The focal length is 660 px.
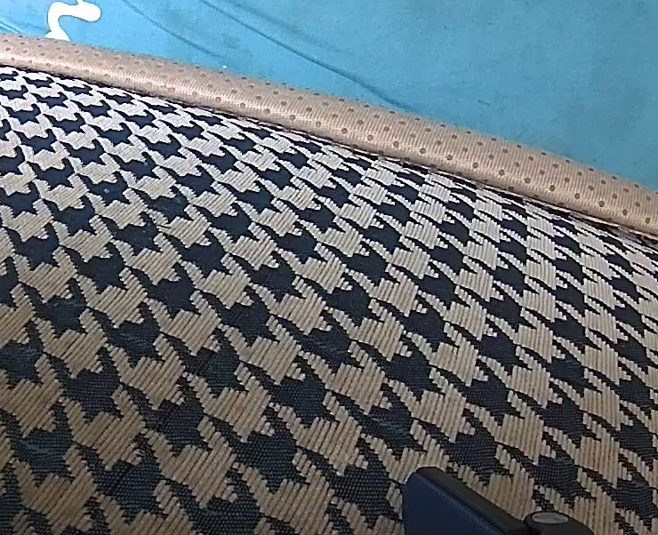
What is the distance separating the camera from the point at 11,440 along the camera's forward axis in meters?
0.14

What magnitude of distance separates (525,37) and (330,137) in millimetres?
115

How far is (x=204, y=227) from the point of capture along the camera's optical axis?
0.724 ft

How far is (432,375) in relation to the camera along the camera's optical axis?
0.596ft

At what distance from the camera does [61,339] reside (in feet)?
0.55

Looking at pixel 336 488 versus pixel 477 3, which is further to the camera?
pixel 477 3

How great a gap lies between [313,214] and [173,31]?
0.17 metres

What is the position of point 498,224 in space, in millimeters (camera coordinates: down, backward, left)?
(-18, -267, -70)

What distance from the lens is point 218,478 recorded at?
0.14 meters

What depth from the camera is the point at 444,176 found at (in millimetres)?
300

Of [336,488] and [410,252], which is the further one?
[410,252]

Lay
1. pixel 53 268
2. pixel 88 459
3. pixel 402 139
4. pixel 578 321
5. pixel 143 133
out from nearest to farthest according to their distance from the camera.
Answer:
1. pixel 88 459
2. pixel 53 268
3. pixel 578 321
4. pixel 143 133
5. pixel 402 139

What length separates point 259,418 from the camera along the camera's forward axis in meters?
0.16

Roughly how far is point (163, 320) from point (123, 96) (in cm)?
17.4

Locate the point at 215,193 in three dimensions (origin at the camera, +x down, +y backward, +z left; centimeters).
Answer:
(-2.8, -24.2, 4.1)

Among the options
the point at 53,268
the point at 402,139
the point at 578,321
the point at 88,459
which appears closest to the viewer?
the point at 88,459

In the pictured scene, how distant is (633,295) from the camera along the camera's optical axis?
0.791 feet

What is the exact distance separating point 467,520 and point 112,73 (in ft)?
0.98

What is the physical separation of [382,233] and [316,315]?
0.188 ft

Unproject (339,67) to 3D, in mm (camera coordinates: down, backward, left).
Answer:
(-103, -333, -8)

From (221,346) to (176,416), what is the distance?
1.11 inches

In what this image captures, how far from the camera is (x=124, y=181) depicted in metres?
0.24

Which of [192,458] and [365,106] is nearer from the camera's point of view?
[192,458]
